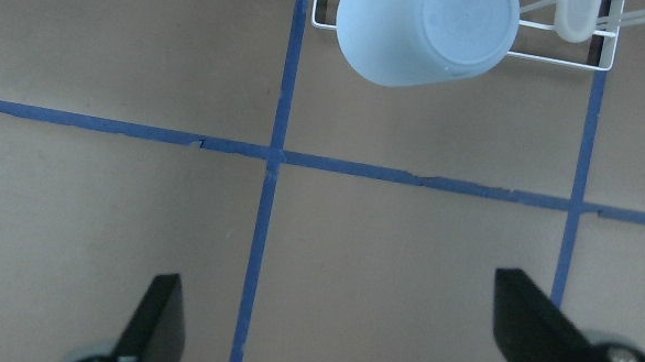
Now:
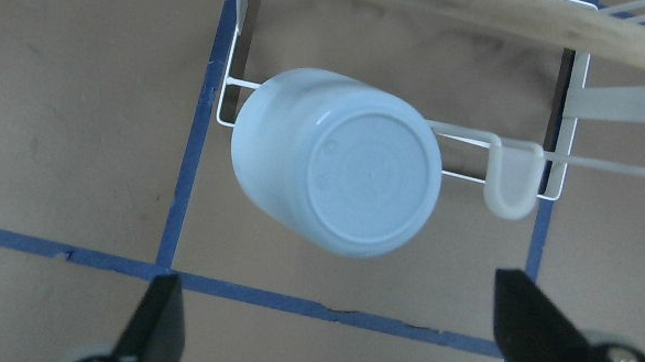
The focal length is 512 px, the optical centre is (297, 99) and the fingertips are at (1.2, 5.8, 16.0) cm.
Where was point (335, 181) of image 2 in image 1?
[443, 19]
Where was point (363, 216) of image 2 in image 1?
[464, 45]
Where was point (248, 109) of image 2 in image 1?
out of view
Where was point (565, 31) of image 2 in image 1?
out of view
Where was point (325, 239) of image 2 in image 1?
[438, 62]
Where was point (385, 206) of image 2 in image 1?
[480, 37]
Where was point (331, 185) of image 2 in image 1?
[440, 22]
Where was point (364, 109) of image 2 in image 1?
out of view
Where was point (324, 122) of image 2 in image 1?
out of view
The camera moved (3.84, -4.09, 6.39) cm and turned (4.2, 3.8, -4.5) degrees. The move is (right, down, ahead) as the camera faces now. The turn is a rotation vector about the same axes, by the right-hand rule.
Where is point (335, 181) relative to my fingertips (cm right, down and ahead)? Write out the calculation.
In image 1: (443, 19)
Lens distortion: small
Corrected for the turn = (443, 19) rotated by (-4.2, -3.8, 4.5) degrees = (410, 68)
Parallax in y = 68 - 181 = -113 px
Pixels from centre = 68 - 99 = -31 px
Depth = (focal length * move down - pixels from centre * move ahead) / parallax = (512 * (-4.09) - (-31) * 6.39) / (-113) = (-2094.08 - (-198.09)) / (-113) = -1895.99 / (-113) = 16.8 cm
Right of the camera = (x - centre x) * depth / focal length = (335 - 297) * 16.8 / 512 = 1.2 cm
Down from the camera = (y - centre y) * depth / focal length = (181 - 99) * 16.8 / 512 = 2.7 cm
From the fingertips = (right, down, depth) - fingertips = (1.2, 2.7, 16.8) - (1.2, 5.8, 16.0) = (0.0, -3.1, 0.8) cm
If I closed now, would that point be between the fingertips? no
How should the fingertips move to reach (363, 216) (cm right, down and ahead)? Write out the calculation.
In image 1: (464, 45)
Lens distortion: small
Corrected for the turn = (464, 45) rotated by (-4.2, -3.8, 4.5) degrees = (429, 95)
Parallax in y = 95 - 216 = -121 px
Pixels from centre = 95 - 99 = -4 px
Depth = (focal length * move down - pixels from centre * move ahead) / parallax = (512 * (-4.09) - (-4) * 6.39) / (-121) = (-2094.08 - (-25.56)) / (-121) = -2068.52 / (-121) = 17.1 cm
Right of the camera = (x - centre x) * depth / focal length = (363 - 297) * 17.1 / 512 = 2.2 cm
Down from the camera = (y - centre y) * depth / focal length = (216 - 99) * 17.1 / 512 = 3.9 cm
From the fingertips = (right, down, depth) - fingertips = (2.2, 3.9, 17.1) - (1.2, 5.8, 16.0) = (1.0, -1.9, 1.1) cm
If I closed now, would that point be between the fingertips? maybe
